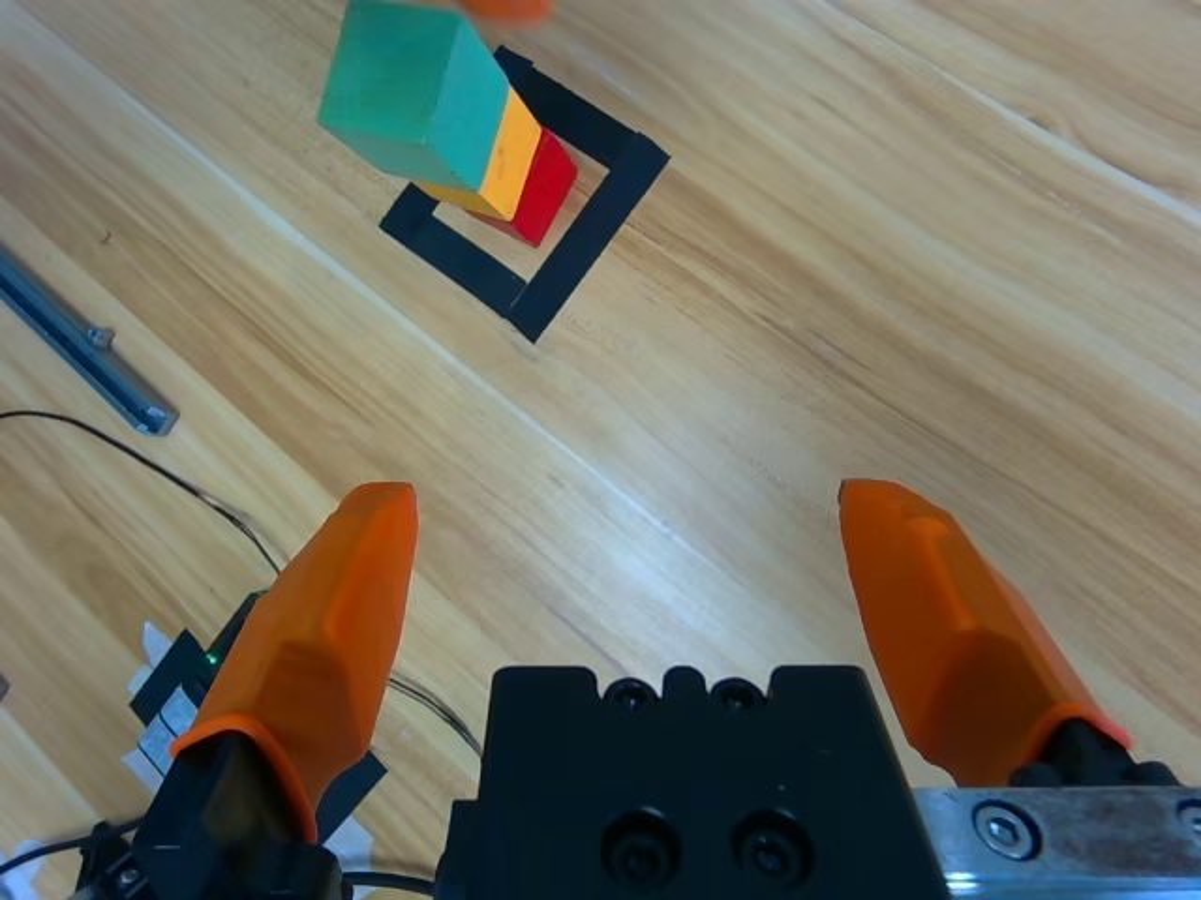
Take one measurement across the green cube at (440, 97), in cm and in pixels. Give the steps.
Actual size ≈ 5.6 cm
Edges: (330, 67), (502, 114)
Size in the image = sqrt((502 - 330)^2 + (114 - 67)^2) = 178 px
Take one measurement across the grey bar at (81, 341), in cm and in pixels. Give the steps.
Actual size ≈ 2.4 cm
Edges: (64, 359), (97, 326)
Size in the image = sqrt((97 - 64)^2 + (359 - 326)^2) = 47 px
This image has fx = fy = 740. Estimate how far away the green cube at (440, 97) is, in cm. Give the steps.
Depth = focal length * actual size / size in the image = 740 * 5.6 / 178 = 23.3 cm
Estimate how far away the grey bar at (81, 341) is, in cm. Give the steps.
Depth = focal length * actual size / size in the image = 740 * 2.4 / 47 = 37.8 cm
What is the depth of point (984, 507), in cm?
28.9
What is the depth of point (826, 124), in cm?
30.6
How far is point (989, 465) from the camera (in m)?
0.289
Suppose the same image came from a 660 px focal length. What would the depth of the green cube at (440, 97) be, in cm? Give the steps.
Depth = focal length * actual size / size in the image = 660 * 5.6 / 178 = 20.8 cm
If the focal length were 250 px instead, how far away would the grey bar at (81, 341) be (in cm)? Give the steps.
Depth = focal length * actual size / size in the image = 250 * 2.4 / 47 = 12.8 cm
